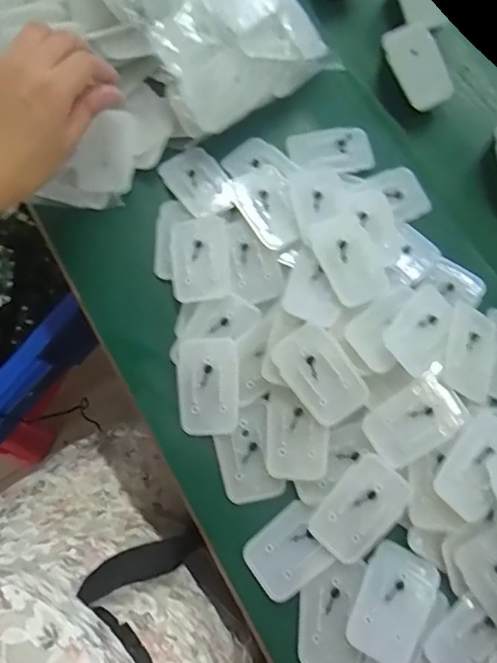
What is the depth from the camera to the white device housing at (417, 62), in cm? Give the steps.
Edge pixels: (399, 26), (436, 107)
True size across the line of sight ≈ 7.7 cm
Size in pixels = √((436 - 399)² + (107 - 26)²) = 89 px
Focal length ≈ 510 px
Depth = focal length × true size / size in pixels = 510 × 7.7 / 89 = 44.1 cm
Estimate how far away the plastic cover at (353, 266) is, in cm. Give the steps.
Edge pixels: (328, 218), (372, 300)
True size across the line of sight ≈ 7.0 cm
Size in pixels = √((372 - 328)² + (300 - 218)²) = 93 px
Depth = focal length × true size / size in pixels = 510 × 7.0 / 93 = 38.4 cm
